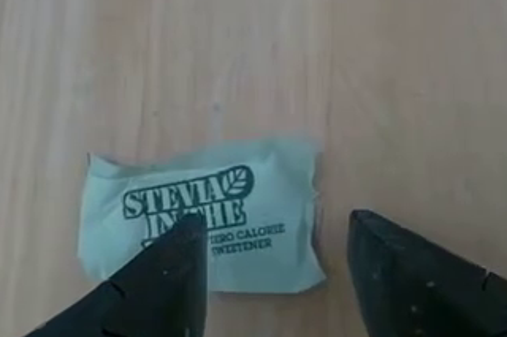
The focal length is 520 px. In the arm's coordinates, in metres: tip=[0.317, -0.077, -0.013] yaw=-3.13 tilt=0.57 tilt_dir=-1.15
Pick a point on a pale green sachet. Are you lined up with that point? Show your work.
Pale green sachet: pixel (240, 182)
Going straight down, the gripper lands at: (274, 226)
Offset right in the picture ≈ -0.007 m
Offset up in the picture ≈ 0.009 m
Picture right, in the arm's axes = (cos(yaw), sin(yaw)) = (cos(-3.13), sin(-3.13)) = (-1.000, -0.012)
Picture up, in the arm's axes = (-sin(yaw), cos(yaw)) = (0.012, -1.000)
Move = offset right · picture right + offset up · picture up = -0.007 · (-1.000, -0.012) + 0.009 · (0.012, -1.000) = (0.007, -0.009) m
Target = tip + move = (0.317, -0.077) + (0.007, -0.009) = (0.324, -0.086) m
Length of the move = √(0.007² + (-0.009)²) = 0.011 m
Lined up (within 0.02 m)? 0.011 < 0.02, so yes
